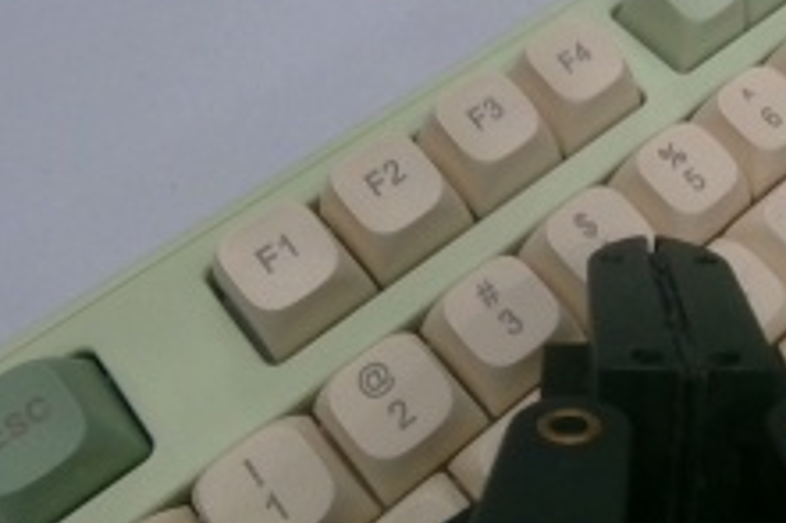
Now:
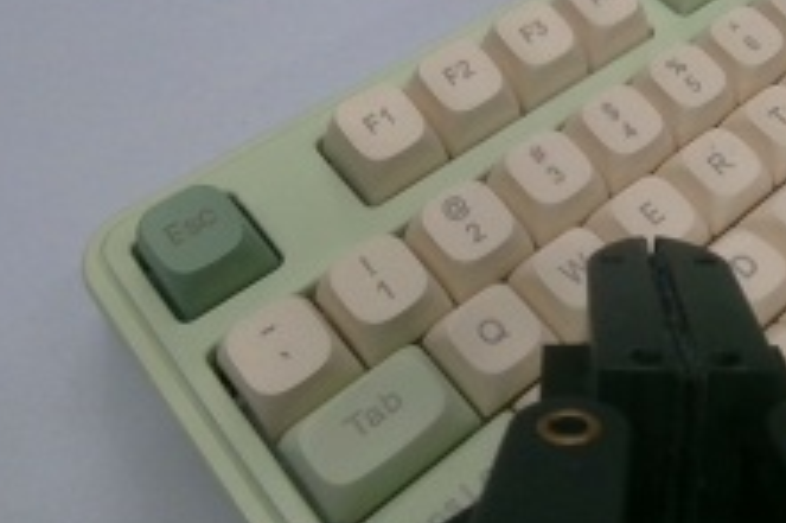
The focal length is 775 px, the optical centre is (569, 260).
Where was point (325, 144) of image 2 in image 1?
[214, 275]
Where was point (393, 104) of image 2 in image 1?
[295, 229]
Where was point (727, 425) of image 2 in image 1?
on the gripper
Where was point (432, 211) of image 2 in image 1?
[343, 385]
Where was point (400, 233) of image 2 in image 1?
[305, 410]
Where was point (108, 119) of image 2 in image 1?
out of view
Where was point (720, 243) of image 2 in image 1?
hidden
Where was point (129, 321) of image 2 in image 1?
out of view
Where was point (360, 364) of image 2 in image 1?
out of view
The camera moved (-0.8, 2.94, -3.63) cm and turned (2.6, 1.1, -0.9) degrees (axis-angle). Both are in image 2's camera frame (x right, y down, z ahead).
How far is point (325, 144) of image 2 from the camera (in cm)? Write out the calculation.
Same point in image 1: (214, 275)
Lens distortion: small
Without the rotation = (214, 275) rotated by (-2.6, -1.1, 0.9) degrees = (195, 305)
Disparity in y = 305 - 144 = 161 px
Pixels from centre = 305 - 260 = 45 px
Depth = (focal length * move down - pixels from centre * move ahead) / disparity = (775 * 2.94 - 45 * (-3.63)) / 161 = (2278.5 - (-163.35)) / 161 = 2441.85 / 161 = 15.2 cm
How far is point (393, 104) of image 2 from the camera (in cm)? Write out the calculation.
Same point in image 1: (295, 229)
Lens distortion: small
Without the rotation = (295, 229) rotated by (-2.6, -1.1, 0.9) degrees = (279, 260)
Disparity in y = 260 - 104 = 156 px
Pixels from centre = 260 - 260 = 0 px
Depth = (focal length * move down - pixels from centre * move ahead) / disparity = (775 * 2.94 - 0 * (-3.63)) / 156 = (2278.5 - 0) / 156 = 2278.5 / 156 = 14.6 cm
